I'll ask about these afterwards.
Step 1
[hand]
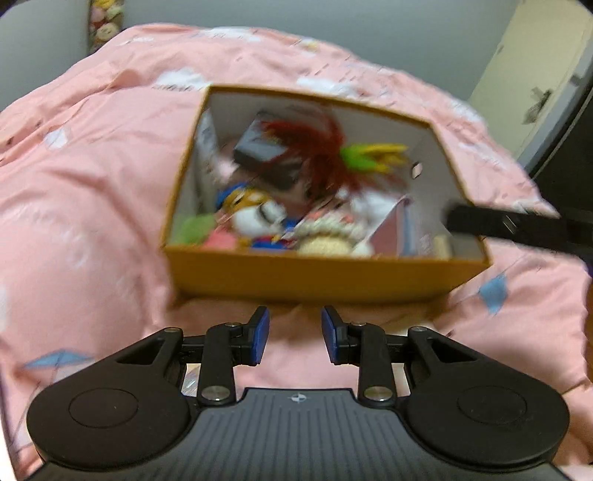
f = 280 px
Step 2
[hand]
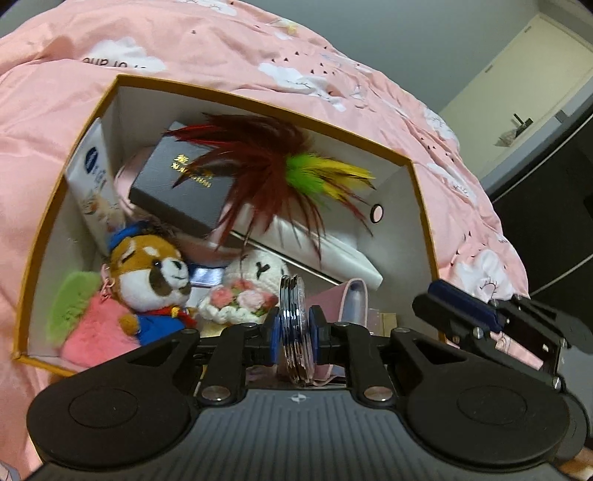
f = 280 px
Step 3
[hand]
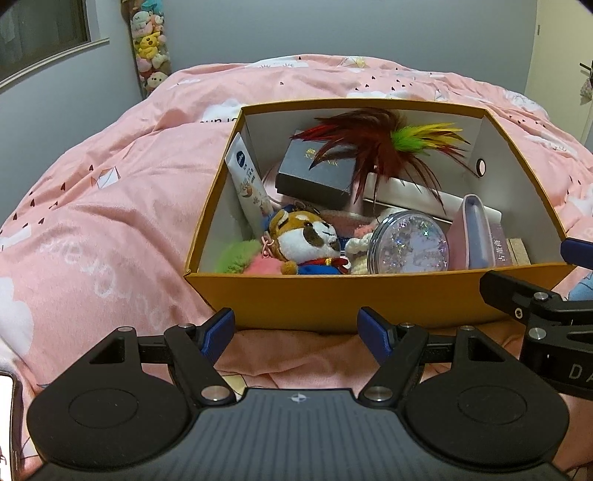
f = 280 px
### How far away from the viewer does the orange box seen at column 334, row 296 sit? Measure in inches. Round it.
7

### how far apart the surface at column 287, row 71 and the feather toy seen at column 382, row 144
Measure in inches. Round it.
17

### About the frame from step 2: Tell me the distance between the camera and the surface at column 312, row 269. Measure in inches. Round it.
10

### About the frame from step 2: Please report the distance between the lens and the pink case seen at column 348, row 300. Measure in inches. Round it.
8

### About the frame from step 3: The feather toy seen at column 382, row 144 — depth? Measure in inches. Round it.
10

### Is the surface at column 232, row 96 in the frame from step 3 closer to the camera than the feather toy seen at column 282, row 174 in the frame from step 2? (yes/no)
no

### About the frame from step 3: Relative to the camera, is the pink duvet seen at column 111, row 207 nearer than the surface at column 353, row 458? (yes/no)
no

